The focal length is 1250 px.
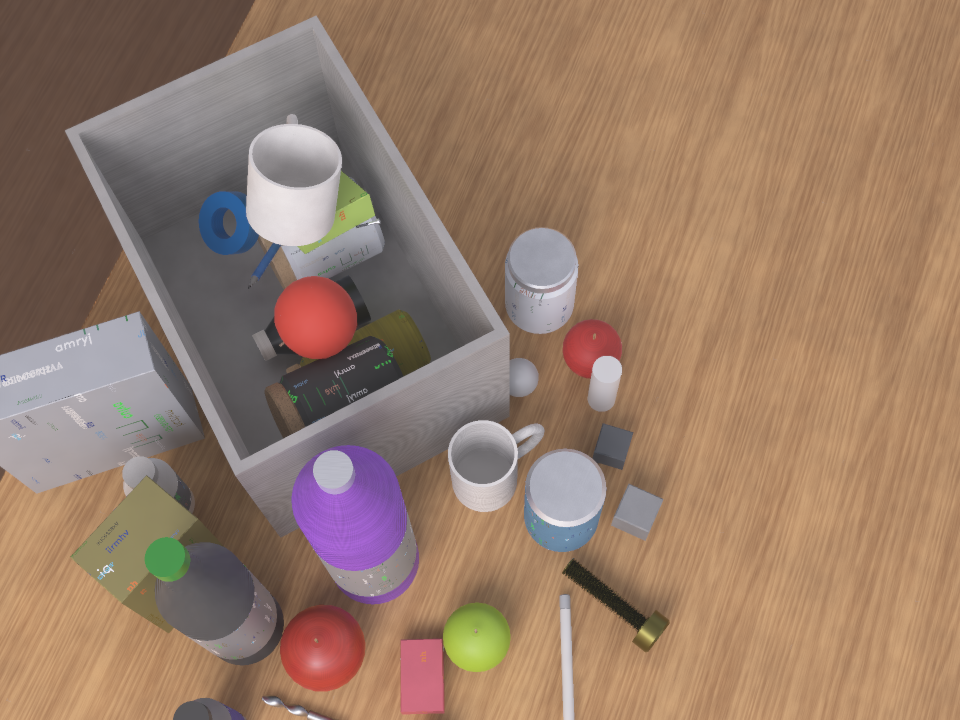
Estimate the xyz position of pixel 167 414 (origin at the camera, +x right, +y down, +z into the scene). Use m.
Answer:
(-0.298, 0.052, 1.189)

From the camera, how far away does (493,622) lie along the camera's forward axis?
1147 mm

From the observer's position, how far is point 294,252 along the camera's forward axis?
1.256 m

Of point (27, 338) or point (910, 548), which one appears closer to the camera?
point (910, 548)

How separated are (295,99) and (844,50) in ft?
2.074

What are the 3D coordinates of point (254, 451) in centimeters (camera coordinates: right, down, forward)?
(-22.9, 9.3, 126.6)

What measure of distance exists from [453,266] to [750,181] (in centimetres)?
42.9

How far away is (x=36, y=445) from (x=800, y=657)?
2.437ft

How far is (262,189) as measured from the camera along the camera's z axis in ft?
3.666

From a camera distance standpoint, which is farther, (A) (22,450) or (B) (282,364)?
(B) (282,364)

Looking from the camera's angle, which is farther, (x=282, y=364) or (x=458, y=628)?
(x=282, y=364)

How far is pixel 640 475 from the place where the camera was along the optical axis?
4.105 feet

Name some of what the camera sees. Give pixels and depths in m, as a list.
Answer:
- can [563, 499]: 1.131 m
- box [91, 403]: 1.111 m

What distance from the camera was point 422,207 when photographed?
111.9 centimetres

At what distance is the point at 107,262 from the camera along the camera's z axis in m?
2.373

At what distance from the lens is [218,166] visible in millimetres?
1311

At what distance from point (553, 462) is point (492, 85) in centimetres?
49.7

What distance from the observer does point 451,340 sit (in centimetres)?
130.6
